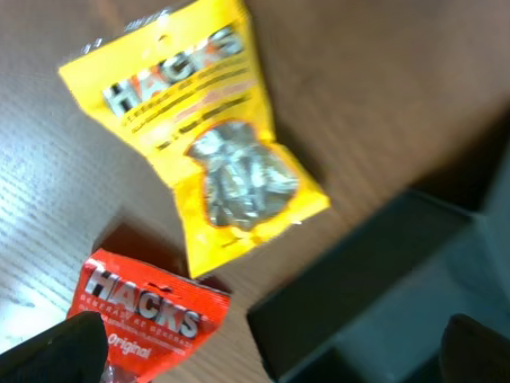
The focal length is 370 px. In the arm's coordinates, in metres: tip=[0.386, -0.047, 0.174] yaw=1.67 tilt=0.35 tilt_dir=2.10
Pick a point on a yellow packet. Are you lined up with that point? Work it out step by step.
Yellow packet: pixel (167, 85)
Spot straight below the gripper: (191, 181)
Gap right in the image ≈ -0.012 m
Gap up in the image ≈ 0.061 m
Image right, in the arm's axes = (cos(yaw), sin(yaw)) = (cos(1.67), sin(1.67)) = (-0.099, 0.995)
Image up, in the arm's axes = (-sin(yaw), cos(yaw)) = (-0.995, -0.099)
Move = gap right × image right + gap up × image up = -0.012 × (-0.099, 0.995) + 0.061 × (-0.995, -0.099) = (-0.060, -0.018) m
New position = tip + move = (0.386, -0.047) + (-0.060, -0.018) = (0.326, -0.065) m
Length of the move = √((-0.060)² + (-0.018)²) = 0.063 m
Lined up (within 0.02 m)? 0.063 ≥ 0.02, so no
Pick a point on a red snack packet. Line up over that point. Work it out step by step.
Red snack packet: pixel (163, 313)
Spot straight below the gripper: (191, 181)
Gap right in the image ≈ -0.026 m
Gap up in the image ≈ -0.099 m
Image right, in the arm's axes = (cos(yaw), sin(yaw)) = (cos(1.67), sin(1.67)) = (-0.099, 0.995)
Image up, in the arm's axes = (-sin(yaw), cos(yaw)) = (-0.995, -0.099)
Move = gap right × image right + gap up × image up = -0.026 × (-0.099, 0.995) + (-0.099) × (-0.995, -0.099) = (0.101, -0.016) m
New position = tip + move = (0.386, -0.047) + (0.101, -0.016) = (0.487, -0.063) m
Length of the move = √(0.101² + (-0.016)²) = 0.102 m
Lined up to begin with (within 0.02 m)? 0.102 ≥ 0.02, so no
